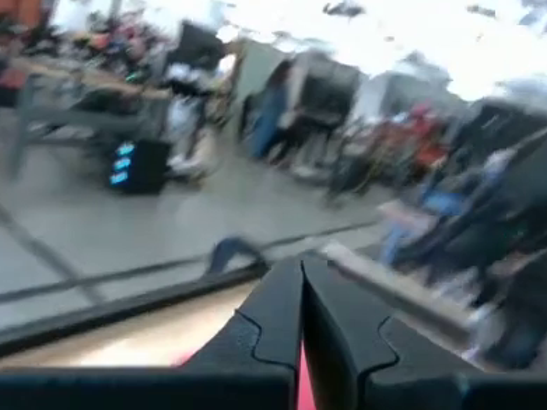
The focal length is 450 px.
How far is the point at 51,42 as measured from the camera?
3.319 m

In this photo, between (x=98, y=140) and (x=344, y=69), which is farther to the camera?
(x=344, y=69)

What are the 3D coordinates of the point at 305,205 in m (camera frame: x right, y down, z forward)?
(0.348, 0.000, 4.998)

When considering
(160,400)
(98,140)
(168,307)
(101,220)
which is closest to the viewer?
(160,400)

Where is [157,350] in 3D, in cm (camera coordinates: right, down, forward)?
(-12.3, 15.3, 47.3)

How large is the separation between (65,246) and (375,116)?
12.189 ft

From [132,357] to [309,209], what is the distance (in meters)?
4.422

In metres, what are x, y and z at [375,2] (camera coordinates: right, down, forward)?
(1.077, -2.148, 4.788)

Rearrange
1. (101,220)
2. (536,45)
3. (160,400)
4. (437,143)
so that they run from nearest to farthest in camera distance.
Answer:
(160,400) < (101,220) < (536,45) < (437,143)

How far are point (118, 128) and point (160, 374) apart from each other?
382.9 cm

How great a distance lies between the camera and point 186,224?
331.9 cm

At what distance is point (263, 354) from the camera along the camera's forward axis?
62mm

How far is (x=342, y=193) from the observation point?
17.891 feet

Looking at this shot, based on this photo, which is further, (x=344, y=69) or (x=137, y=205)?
(x=344, y=69)

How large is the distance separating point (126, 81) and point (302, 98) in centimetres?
216.5

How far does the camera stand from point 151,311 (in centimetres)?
53.8

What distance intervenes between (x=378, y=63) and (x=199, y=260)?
10.814ft

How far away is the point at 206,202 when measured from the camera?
398.4 centimetres

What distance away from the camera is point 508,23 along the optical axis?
173.65 inches

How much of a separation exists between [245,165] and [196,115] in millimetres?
1131

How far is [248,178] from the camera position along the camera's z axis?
514.8 cm

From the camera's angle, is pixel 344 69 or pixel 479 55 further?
pixel 344 69

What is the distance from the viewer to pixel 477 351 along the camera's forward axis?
69.1 cm
